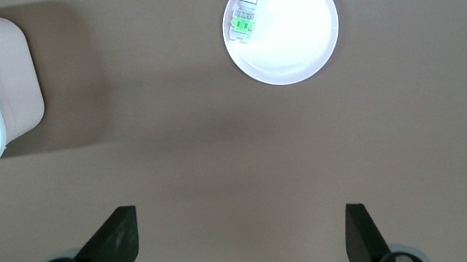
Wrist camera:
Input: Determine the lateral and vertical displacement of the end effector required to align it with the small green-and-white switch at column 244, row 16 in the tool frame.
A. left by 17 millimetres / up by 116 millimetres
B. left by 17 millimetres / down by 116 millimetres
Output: A. left by 17 millimetres / up by 116 millimetres
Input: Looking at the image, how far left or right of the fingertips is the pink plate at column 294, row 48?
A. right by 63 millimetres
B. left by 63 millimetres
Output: A. right by 63 millimetres
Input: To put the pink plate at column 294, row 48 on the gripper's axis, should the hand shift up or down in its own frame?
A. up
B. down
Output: A. up
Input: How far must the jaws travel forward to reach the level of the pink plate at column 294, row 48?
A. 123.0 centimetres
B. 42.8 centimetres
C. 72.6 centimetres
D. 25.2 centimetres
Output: B. 42.8 centimetres
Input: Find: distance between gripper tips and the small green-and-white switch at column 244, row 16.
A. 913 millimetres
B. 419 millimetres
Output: B. 419 millimetres
